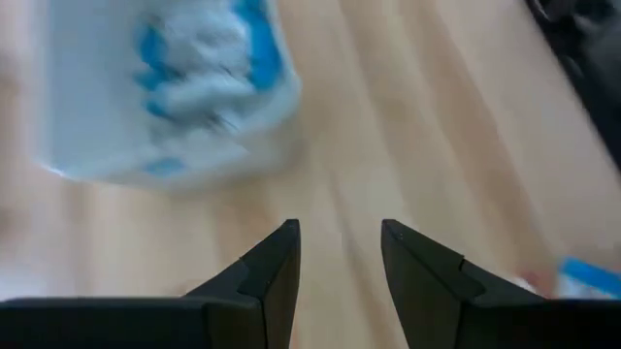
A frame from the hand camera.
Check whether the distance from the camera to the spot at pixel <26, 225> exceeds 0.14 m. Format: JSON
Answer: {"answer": true}
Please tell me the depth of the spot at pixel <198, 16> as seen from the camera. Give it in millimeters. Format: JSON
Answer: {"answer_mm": 241}
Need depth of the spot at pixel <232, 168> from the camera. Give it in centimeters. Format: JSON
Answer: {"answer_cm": 20}
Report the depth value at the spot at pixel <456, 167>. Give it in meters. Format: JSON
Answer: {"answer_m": 0.22}
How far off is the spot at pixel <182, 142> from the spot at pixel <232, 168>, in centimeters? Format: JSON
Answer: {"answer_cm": 5}
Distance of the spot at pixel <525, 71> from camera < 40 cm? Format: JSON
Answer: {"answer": true}
